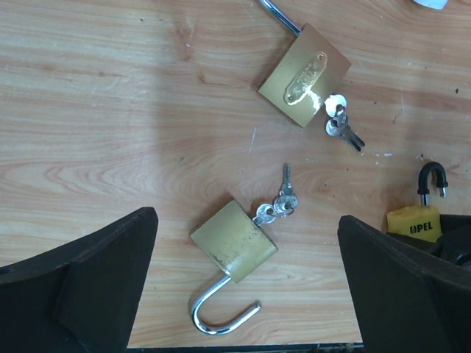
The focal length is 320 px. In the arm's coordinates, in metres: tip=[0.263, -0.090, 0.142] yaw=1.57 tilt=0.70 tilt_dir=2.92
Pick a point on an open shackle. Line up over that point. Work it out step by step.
Open shackle: pixel (218, 330)
Spot straight below the gripper: (221, 171)
Error right in the picture ~ -0.003 m
Error up in the picture ~ -0.159 m
Picture right, in the arm's axes = (cos(yaw), sin(yaw)) = (cos(1.57), sin(1.57)) = (0.001, 1.000)
Picture up, in the arm's axes = (-sin(yaw), cos(yaw)) = (-1.000, 0.001)
Move = error right * picture right + error up * picture up = -0.003 * (0.001, 1.000) + (-0.159) * (-1.000, 0.001) = (0.159, -0.003) m
Target = tip + move = (0.263, -0.090) + (0.159, -0.003) = (0.422, -0.093) m
Length of the move = sqrt(0.159**2 + (-0.003)**2) = 0.159 m
Lined up already (within 0.02 m)? 0.159 >= 0.02, so no
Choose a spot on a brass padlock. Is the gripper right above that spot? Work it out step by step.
Brass padlock: pixel (233, 240)
Spot straight below the gripper: (221, 171)
Error right in the picture ~ 0.010 m
Error up in the picture ~ -0.059 m
Picture right, in the arm's axes = (cos(yaw), sin(yaw)) = (cos(1.57), sin(1.57)) = (0.001, 1.000)
Picture up, in the arm's axes = (-sin(yaw), cos(yaw)) = (-1.000, 0.001)
Move = error right * picture right + error up * picture up = 0.010 * (0.001, 1.000) + (-0.059) * (-1.000, 0.001) = (0.059, 0.010) m
Target = tip + move = (0.263, -0.090) + (0.059, 0.010) = (0.322, -0.080) m
Length of the move = sqrt(0.059**2 + 0.010**2) = 0.060 m
Lined up (within 0.02 m)? 0.060 >= 0.02, so no
